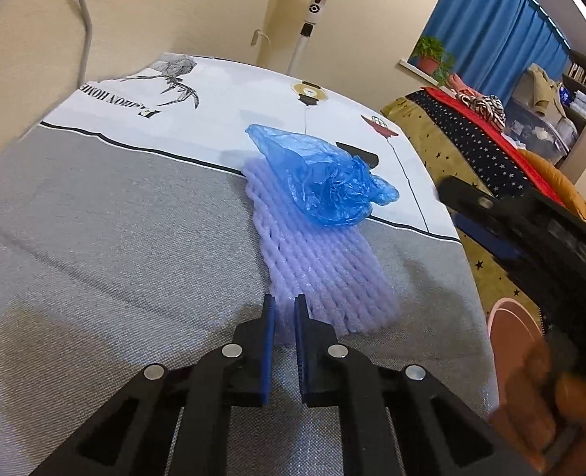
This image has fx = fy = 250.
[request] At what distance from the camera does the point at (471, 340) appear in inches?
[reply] 6.0in
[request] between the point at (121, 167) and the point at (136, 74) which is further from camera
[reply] the point at (136, 74)
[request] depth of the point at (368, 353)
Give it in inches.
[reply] 5.1in
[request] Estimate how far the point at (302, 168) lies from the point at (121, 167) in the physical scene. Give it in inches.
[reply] 5.4in
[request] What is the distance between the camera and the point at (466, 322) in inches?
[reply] 6.4in
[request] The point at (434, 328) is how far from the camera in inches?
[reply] 6.0in
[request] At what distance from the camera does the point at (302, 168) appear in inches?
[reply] 6.6in
